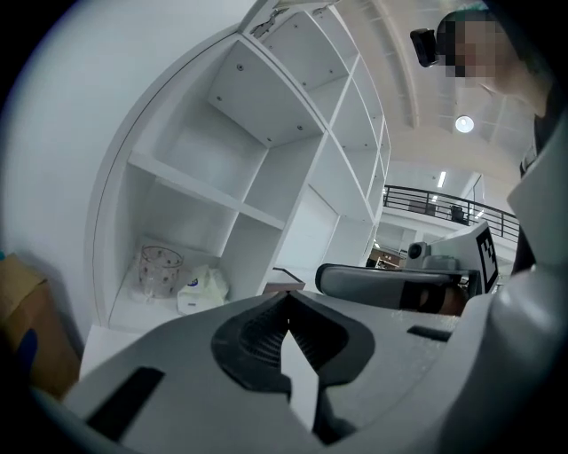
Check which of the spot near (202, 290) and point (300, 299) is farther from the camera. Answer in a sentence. Looking at the spot near (202, 290) and point (300, 299), the one further back is the spot near (202, 290).
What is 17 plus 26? 43
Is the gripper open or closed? The gripper looks closed, or nearly so.
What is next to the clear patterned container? A white plastic package
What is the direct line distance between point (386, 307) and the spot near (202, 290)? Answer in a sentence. The real-world distance between point (386, 307) and the spot near (202, 290) is approximately 11 inches.
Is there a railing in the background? Yes, there is a dark railing in the background.
